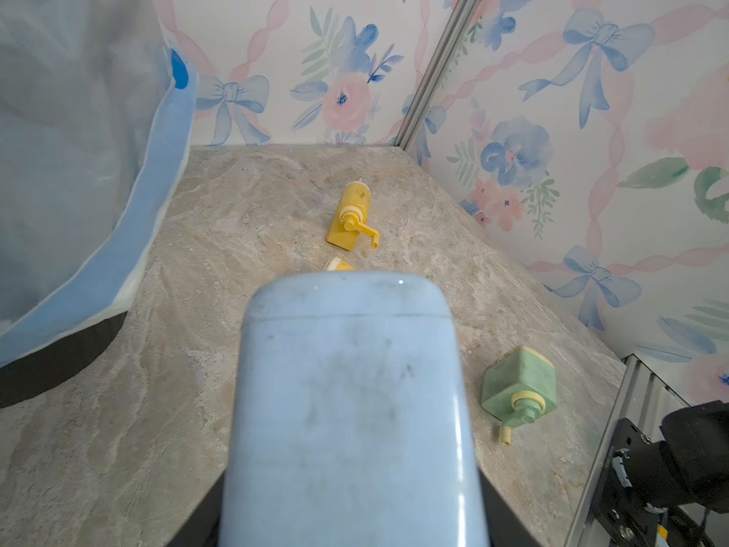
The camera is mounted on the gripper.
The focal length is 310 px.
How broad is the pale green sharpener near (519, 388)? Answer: 9.5 centimetres
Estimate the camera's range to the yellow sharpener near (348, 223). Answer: 43.8 centimetres
